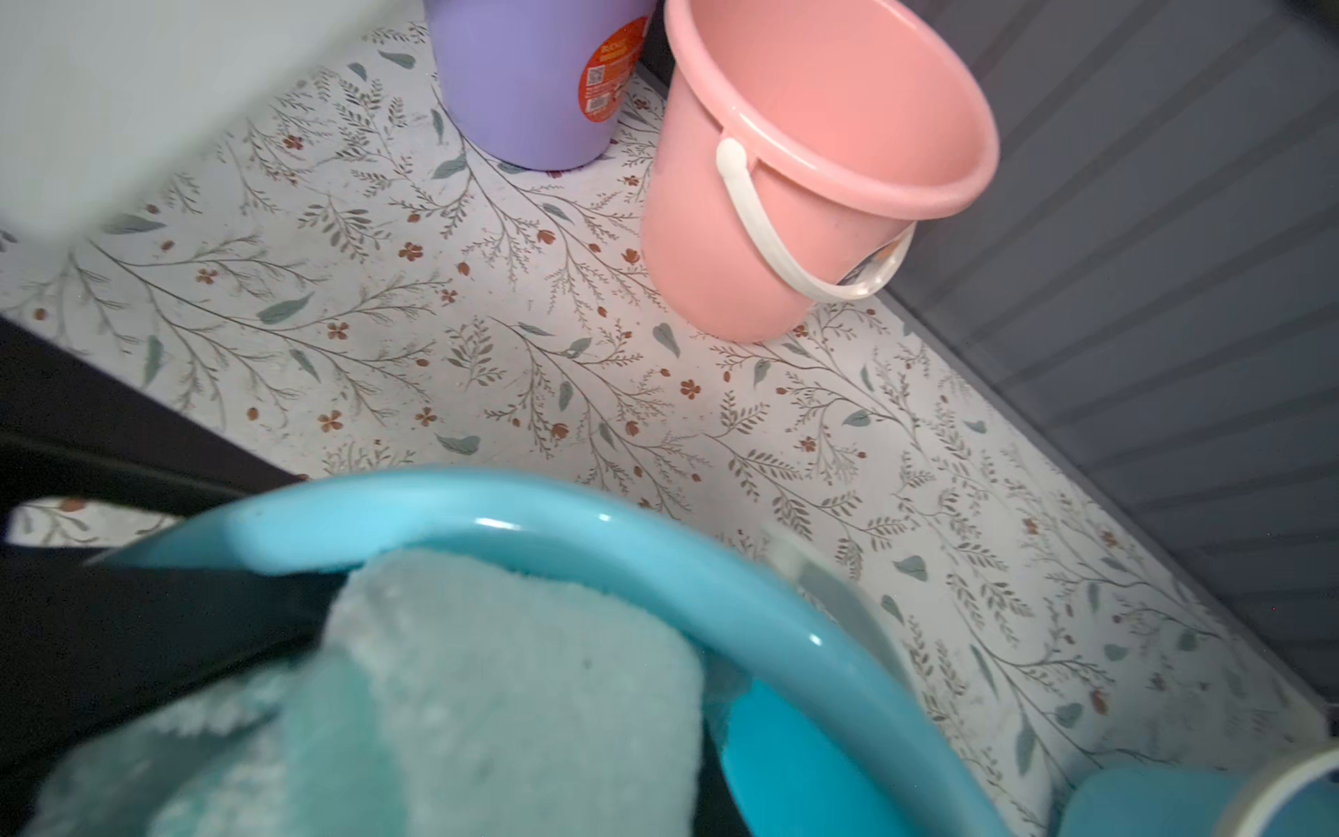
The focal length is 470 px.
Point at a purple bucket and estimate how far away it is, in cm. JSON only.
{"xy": [537, 62], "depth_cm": 33.6}
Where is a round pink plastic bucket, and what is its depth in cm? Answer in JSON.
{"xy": [820, 114], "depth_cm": 38.1}
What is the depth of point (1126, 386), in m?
0.430
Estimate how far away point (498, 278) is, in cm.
37.2
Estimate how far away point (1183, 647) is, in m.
0.426
